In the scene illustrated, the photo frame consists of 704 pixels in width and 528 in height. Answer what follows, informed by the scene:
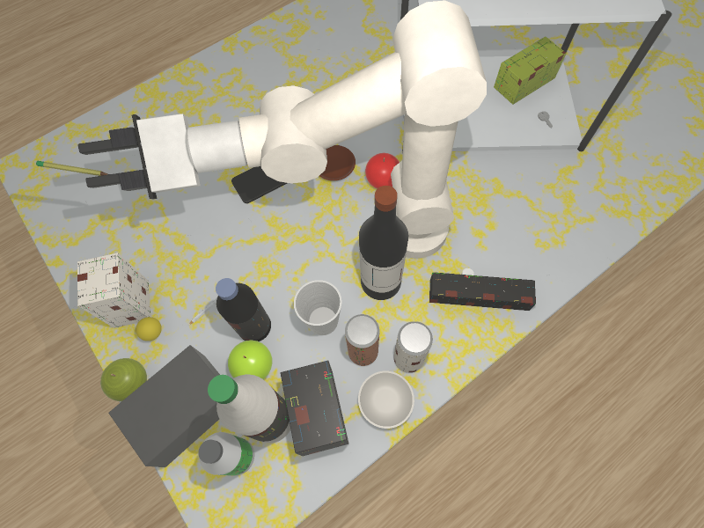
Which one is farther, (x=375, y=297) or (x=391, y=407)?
(x=375, y=297)

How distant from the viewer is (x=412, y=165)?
27.99 inches

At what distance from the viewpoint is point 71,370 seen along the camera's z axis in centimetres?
165.0

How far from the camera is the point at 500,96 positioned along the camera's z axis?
1069 mm

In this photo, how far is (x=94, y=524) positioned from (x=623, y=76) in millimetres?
1767

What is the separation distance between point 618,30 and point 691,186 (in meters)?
0.438

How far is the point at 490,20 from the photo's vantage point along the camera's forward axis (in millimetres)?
737

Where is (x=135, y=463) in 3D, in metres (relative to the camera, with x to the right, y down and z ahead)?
(-0.675, 0.622, 1.522)

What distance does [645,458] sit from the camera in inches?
58.32

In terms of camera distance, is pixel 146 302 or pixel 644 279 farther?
pixel 644 279

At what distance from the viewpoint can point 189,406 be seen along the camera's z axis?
2.474 ft

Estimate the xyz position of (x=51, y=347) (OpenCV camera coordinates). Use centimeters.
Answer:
(-103.8, 28.7, 168.5)

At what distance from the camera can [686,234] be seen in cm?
178.0

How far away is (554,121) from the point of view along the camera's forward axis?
3.398 ft

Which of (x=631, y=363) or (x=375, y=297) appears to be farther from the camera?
(x=631, y=363)

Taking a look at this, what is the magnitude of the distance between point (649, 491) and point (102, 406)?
1719mm

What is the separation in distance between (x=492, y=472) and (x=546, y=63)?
1147 mm
